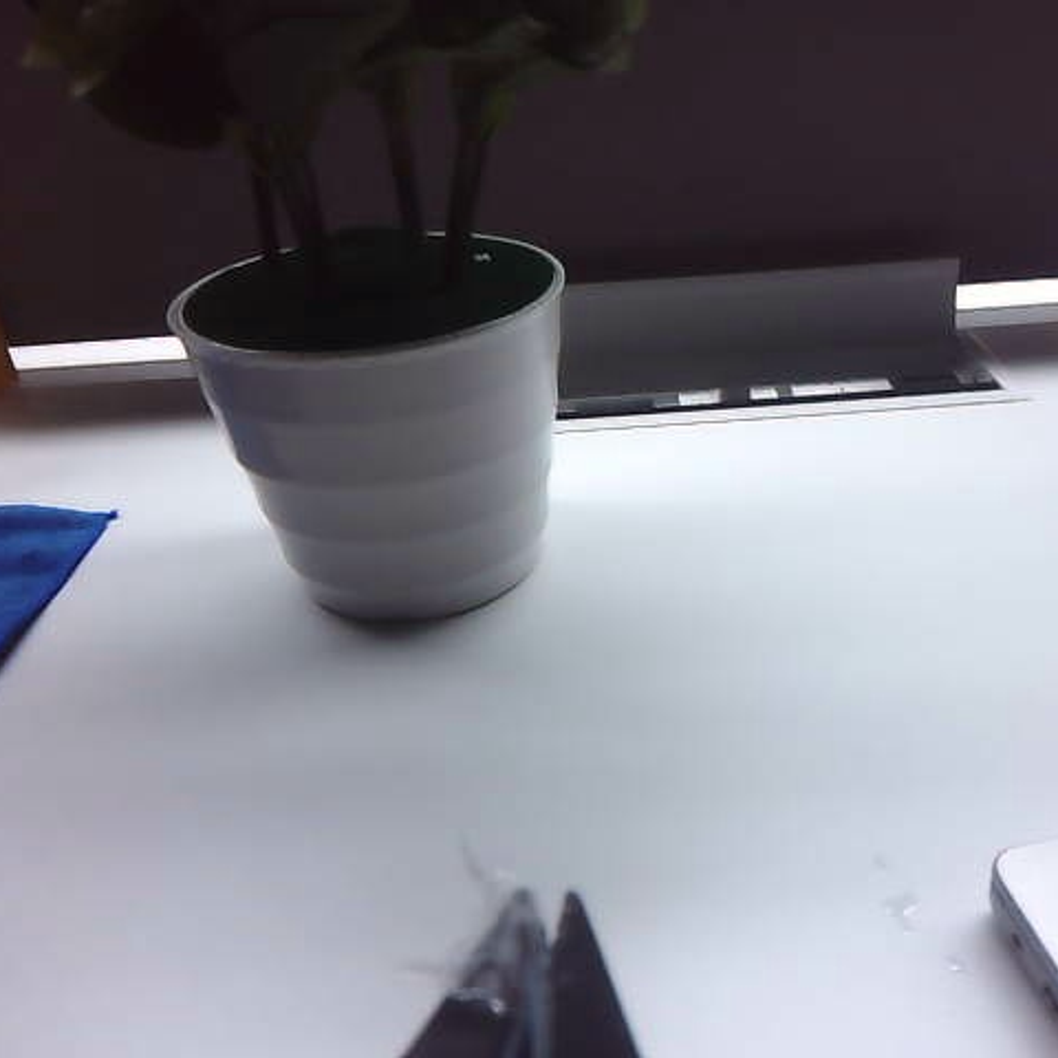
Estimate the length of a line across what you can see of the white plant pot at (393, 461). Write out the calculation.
Actual size: about 12.9 cm
Opposite edges: (235, 453), (551, 426)
Size in pixels = sqrt((551 - 235)^2 + (453 - 426)^2) = 317 px
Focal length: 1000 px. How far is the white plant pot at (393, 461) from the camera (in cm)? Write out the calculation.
Depth = focal length * actual size / size in pixels = 1000 * 12.9 / 317 = 40.7 cm
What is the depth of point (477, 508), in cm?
42.0
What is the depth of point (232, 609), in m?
0.467
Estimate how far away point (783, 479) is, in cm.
54.3
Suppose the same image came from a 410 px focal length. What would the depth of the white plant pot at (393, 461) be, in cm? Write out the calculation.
Depth = focal length * actual size / size in pixels = 410 * 12.9 / 317 = 16.7 cm
